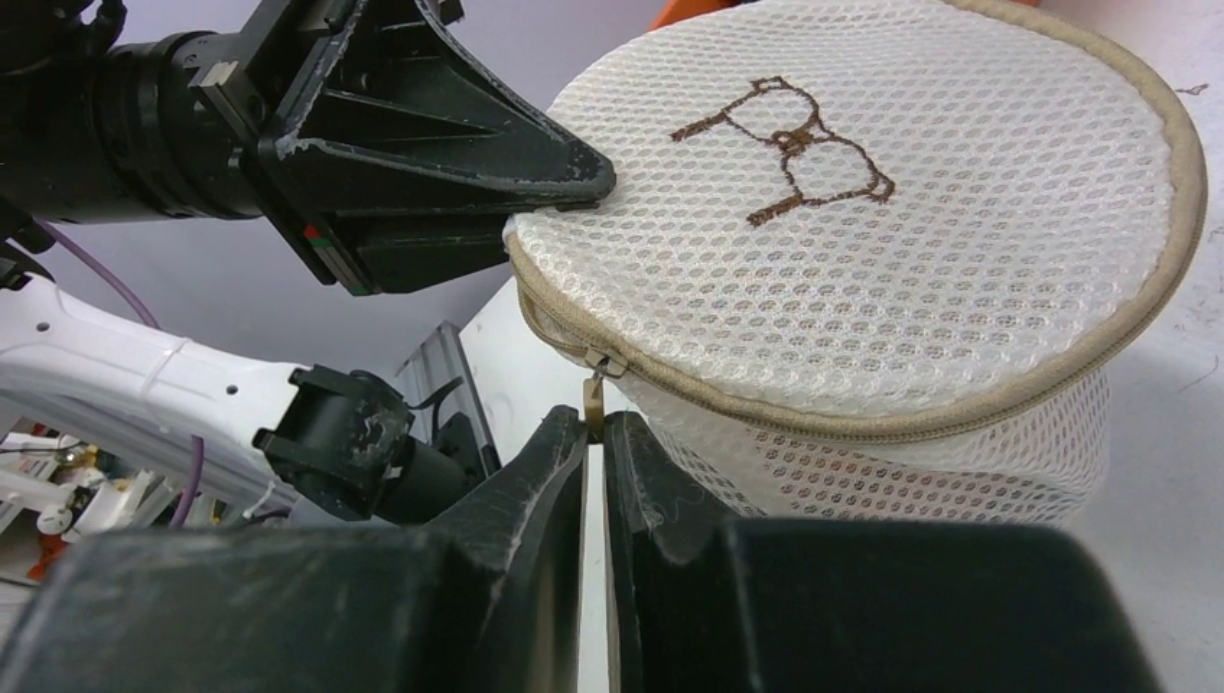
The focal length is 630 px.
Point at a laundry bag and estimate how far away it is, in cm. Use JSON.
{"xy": [885, 241], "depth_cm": 14.4}
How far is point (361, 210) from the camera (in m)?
0.167
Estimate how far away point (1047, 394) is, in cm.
12.2
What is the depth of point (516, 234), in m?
0.161
